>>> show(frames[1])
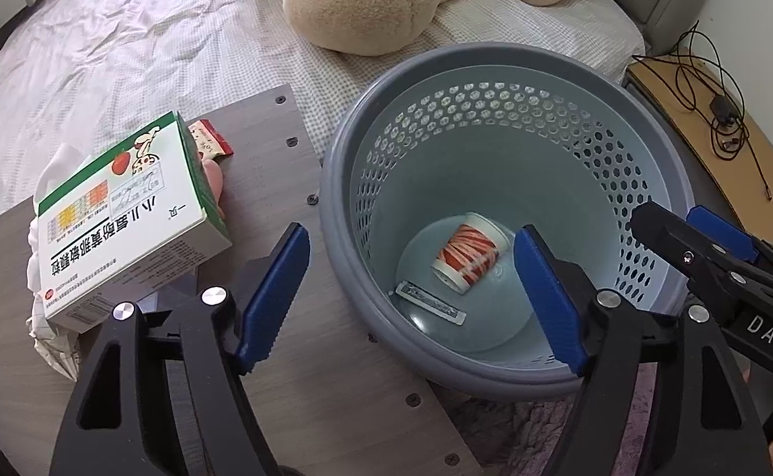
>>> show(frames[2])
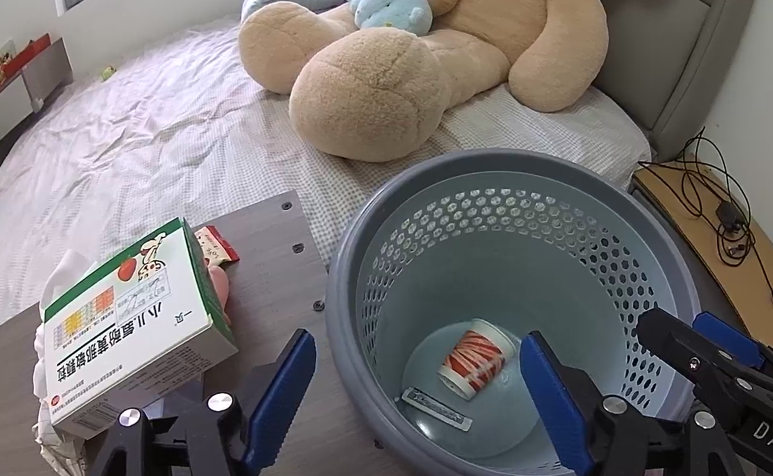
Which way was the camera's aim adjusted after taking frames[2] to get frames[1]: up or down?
down

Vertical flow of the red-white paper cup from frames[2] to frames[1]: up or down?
up

